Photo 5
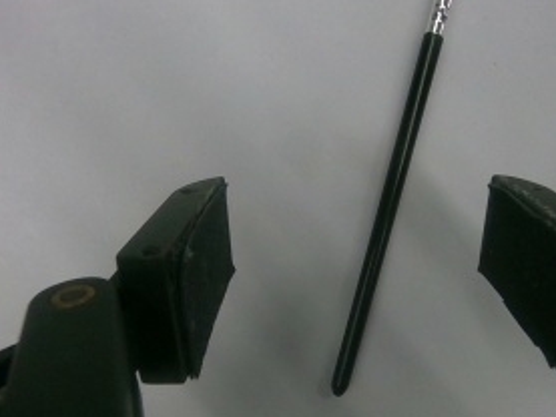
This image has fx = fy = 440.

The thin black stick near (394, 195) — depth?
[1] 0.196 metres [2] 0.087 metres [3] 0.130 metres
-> [3] 0.130 metres
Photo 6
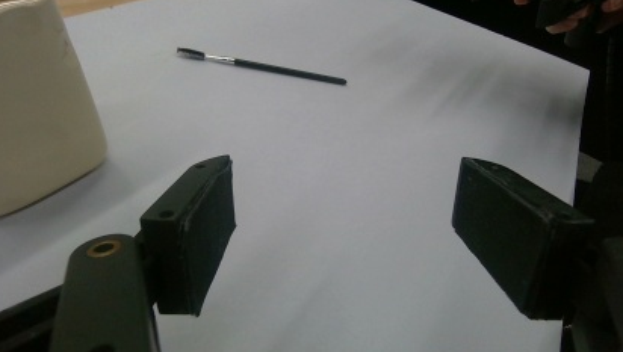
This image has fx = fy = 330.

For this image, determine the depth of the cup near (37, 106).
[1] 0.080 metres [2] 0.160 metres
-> [2] 0.160 metres
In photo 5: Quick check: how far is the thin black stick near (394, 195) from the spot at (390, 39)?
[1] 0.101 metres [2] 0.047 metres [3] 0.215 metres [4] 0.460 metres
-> [2] 0.047 metres
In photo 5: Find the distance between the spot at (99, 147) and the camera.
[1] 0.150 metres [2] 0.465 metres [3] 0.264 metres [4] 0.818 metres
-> [1] 0.150 metres
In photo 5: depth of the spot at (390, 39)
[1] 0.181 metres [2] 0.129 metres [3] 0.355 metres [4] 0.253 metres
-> [2] 0.129 metres
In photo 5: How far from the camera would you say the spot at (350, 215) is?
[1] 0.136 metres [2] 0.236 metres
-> [1] 0.136 metres
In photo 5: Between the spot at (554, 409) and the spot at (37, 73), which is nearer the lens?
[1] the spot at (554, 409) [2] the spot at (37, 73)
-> [1] the spot at (554, 409)
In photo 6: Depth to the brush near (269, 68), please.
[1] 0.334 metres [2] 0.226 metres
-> [1] 0.334 metres
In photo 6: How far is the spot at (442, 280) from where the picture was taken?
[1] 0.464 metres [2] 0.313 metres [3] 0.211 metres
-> [3] 0.211 metres
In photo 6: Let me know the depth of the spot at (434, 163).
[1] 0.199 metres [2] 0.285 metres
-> [2] 0.285 metres
